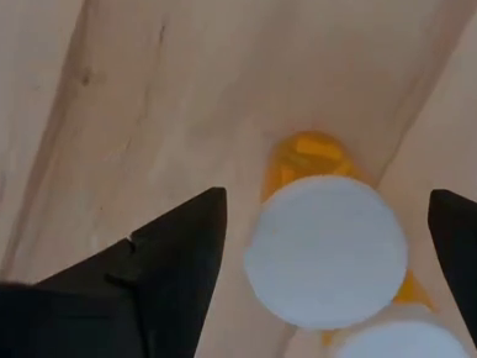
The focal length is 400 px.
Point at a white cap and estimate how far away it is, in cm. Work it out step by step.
Location: (326, 254)
Edges: (300, 326), (358, 181)
Apparent size = sqrt((358 - 300)^2 + (326 - 181)^2) = 156 px
Real size ≈ 4.8 cm
Distance from the camera = focal length * real size / apparent size = 400 * 4.8 / 156 = 12.3 cm
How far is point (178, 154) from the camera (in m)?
0.173
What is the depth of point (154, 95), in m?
0.166
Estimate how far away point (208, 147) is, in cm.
17.3
